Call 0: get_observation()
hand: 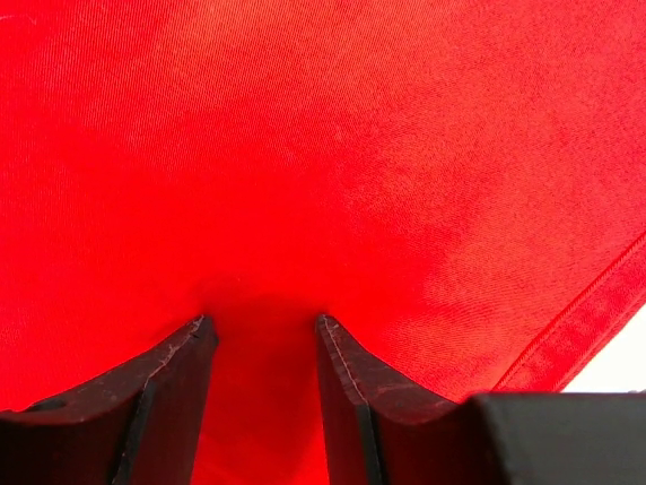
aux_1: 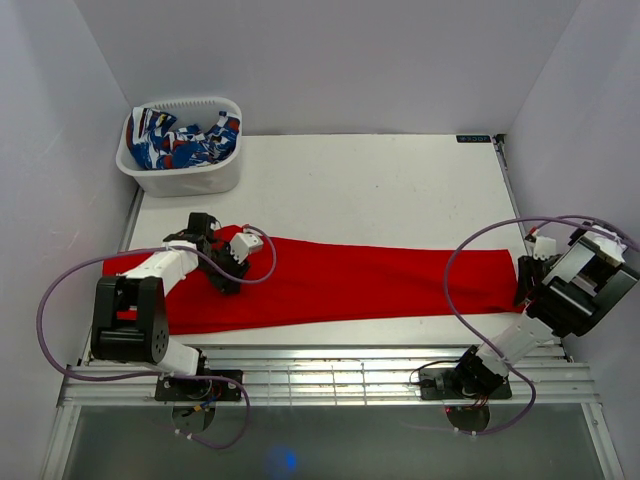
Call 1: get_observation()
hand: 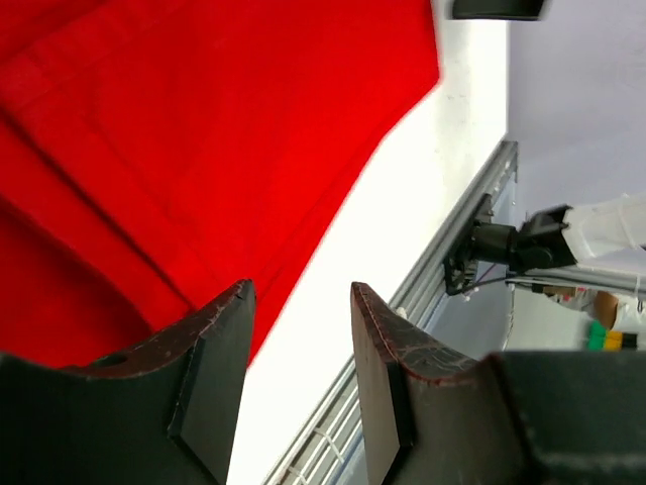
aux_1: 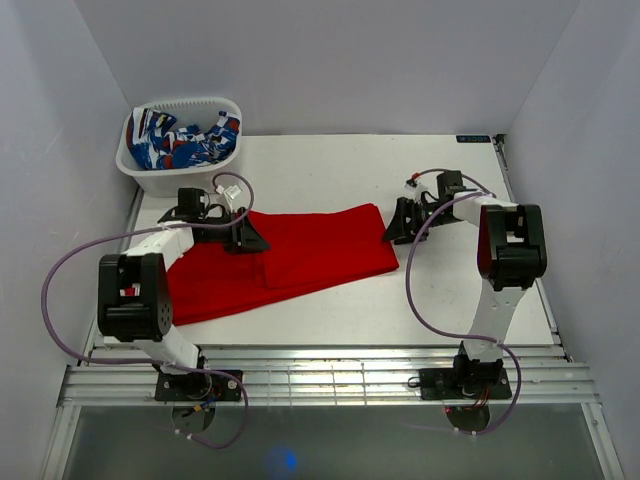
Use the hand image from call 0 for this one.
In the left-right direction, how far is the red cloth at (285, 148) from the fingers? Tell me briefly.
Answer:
0.008m to the right to line up with the red cloth at (285, 148).
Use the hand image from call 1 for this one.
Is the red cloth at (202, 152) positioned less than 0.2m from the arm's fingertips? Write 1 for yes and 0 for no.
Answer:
1
